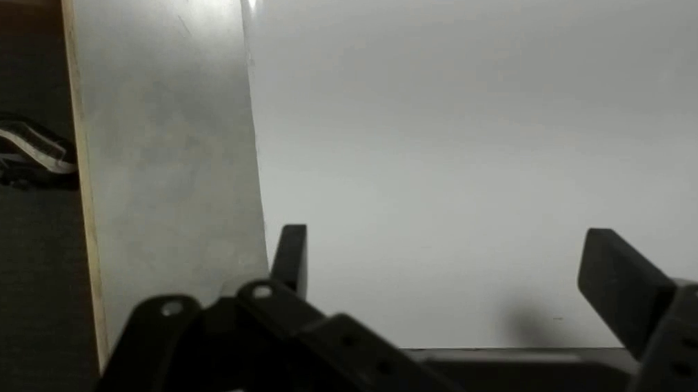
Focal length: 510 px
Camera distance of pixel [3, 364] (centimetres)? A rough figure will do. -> 132 cm.
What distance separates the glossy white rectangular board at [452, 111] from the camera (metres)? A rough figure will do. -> 0.28 m.
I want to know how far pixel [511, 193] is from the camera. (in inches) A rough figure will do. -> 11 in.
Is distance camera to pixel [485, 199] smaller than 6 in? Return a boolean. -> False
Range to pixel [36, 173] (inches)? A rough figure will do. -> 48 in.
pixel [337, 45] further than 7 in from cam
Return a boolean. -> True
